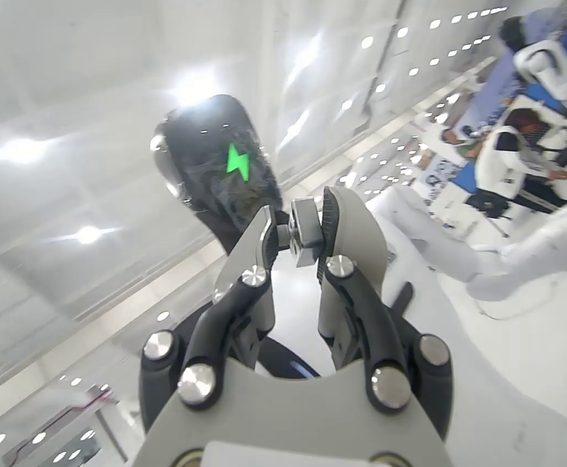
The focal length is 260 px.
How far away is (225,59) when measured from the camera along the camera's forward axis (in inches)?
102.83

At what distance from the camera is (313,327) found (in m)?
0.31

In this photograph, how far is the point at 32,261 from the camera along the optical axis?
292.7 cm

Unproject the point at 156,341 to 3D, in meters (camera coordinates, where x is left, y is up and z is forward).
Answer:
(0.035, -0.030, 0.076)

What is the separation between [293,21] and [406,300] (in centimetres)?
347.4

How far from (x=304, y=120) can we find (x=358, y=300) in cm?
432.4

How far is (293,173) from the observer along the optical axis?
4.80m

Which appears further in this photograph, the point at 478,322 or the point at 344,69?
the point at 344,69

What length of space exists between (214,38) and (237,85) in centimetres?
57.2

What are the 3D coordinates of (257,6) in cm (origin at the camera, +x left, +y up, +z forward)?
(25.3, 232.1, 240.2)

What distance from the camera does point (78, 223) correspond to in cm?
296.3

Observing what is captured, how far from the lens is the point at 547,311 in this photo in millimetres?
1645

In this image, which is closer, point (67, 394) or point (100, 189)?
point (100, 189)

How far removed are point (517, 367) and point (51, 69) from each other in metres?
3.91

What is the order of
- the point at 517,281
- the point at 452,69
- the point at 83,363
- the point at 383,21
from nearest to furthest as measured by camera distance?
1. the point at 517,281
2. the point at 383,21
3. the point at 83,363
4. the point at 452,69

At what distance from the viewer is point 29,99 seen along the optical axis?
194.1 centimetres

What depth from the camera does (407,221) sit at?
495 millimetres

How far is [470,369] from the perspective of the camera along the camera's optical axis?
1.120 ft

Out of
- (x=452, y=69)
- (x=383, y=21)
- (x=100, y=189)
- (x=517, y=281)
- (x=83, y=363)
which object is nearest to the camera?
(x=517, y=281)

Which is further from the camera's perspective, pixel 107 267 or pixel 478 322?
pixel 107 267

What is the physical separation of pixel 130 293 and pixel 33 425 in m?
2.55

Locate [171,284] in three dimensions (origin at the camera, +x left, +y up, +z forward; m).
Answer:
(1.732, -0.799, 4.288)

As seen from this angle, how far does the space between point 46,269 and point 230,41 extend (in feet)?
11.11
